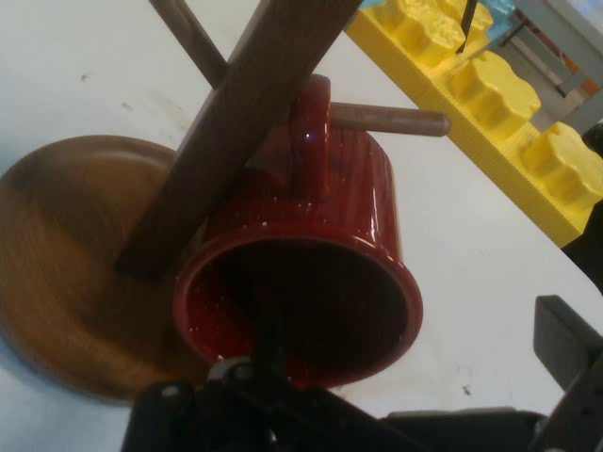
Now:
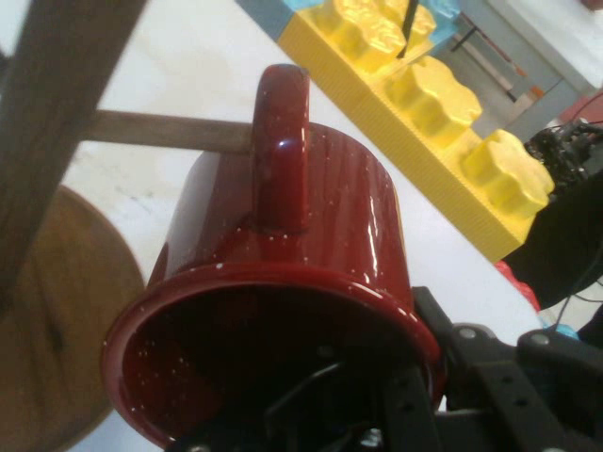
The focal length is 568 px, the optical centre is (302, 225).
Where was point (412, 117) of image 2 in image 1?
[472, 110]
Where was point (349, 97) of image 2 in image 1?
[410, 91]
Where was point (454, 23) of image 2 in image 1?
[509, 18]
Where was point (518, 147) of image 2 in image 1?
[577, 139]
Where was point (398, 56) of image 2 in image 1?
[457, 52]
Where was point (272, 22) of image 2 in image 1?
hidden
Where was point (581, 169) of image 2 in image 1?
out of view
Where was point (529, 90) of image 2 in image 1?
[579, 86]
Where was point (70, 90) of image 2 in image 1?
[277, 81]
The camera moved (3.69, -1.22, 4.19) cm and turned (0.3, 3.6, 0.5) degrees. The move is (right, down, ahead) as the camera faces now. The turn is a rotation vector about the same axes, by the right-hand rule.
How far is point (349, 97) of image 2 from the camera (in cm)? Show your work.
Same point in image 1: (410, 91)
Lens distortion: small
With the camera's turn undone = (410, 91) rotated by (-0.3, -3.6, -0.5) degrees = (372, 95)
Parallax in x = 372 − 349 = 23 px
Pixels from centre = 372 − 302 = 70 px
Depth = (focal length × move right − pixels from centre × move ahead) / parallax = (568 × 3.69 − 70 × 4.19) / 23 = (2095.92 − 293.3) / 23 = 1802.62 / 23 = 78.4 cm
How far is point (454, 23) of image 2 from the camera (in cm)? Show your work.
Same point in image 1: (509, 18)
Lens distortion: small
With the camera's turn undone = (509, 18) rotated by (-0.3, -3.6, -0.5) degrees = (467, 24)
Parallax in x = 467 − 454 = 13 px
Pixels from centre = 467 − 302 = 165 px
Depth = (focal length × move right − pixels from centre × move ahead) / parallax = (568 × 3.69 − 165 × 4.19) / 13 = (2095.92 − 691.35) / 13 = 1404.57 / 13 = 108.0 cm
